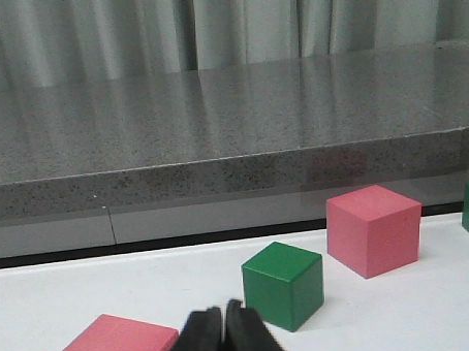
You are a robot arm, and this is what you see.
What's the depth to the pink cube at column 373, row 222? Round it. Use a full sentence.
The camera is separated from the pink cube at column 373, row 222 by 44 cm.
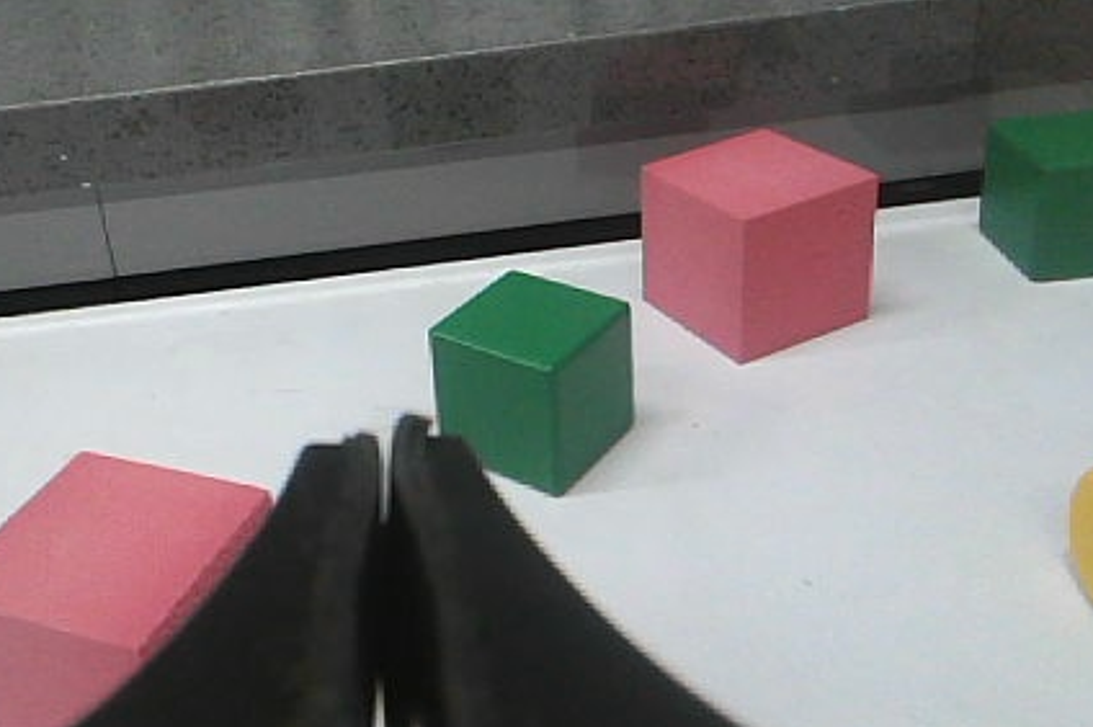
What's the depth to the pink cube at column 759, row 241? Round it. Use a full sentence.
The camera is separated from the pink cube at column 759, row 241 by 44 cm.
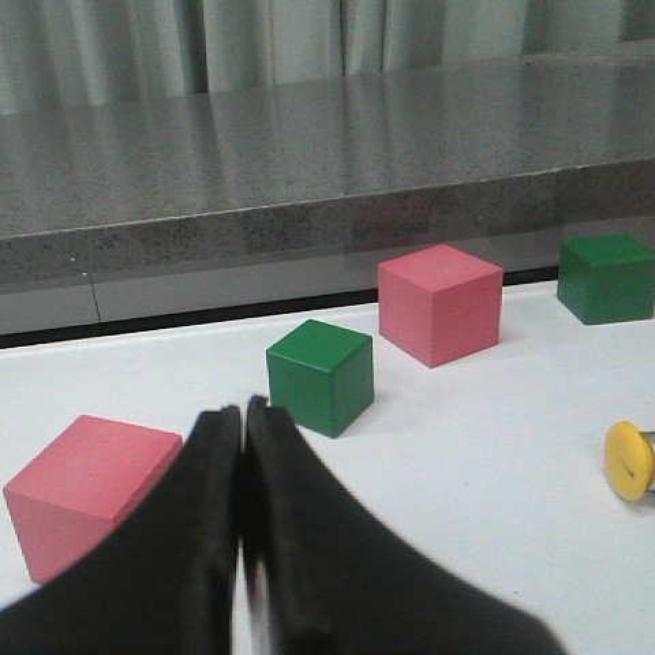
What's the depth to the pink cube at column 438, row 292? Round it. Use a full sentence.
The camera is separated from the pink cube at column 438, row 292 by 44 cm.
